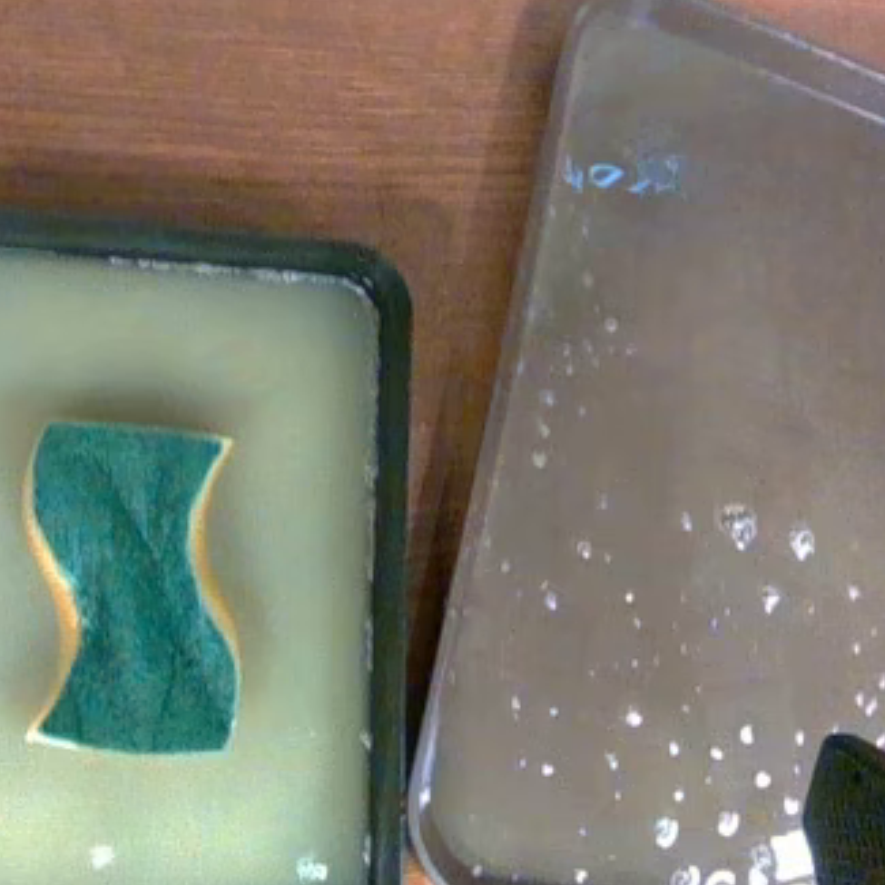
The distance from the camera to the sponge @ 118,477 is 310mm.
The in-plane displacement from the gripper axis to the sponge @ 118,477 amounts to 91mm to the left and 64mm down.
